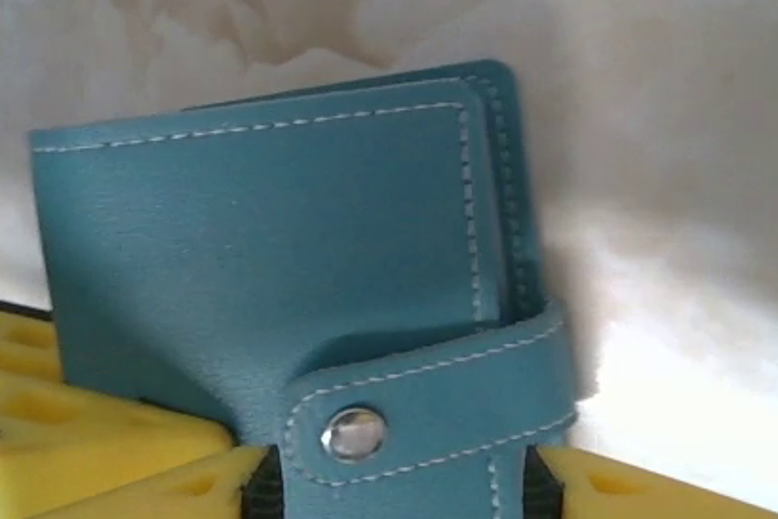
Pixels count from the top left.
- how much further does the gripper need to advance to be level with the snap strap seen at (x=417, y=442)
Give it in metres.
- 0.016 metres
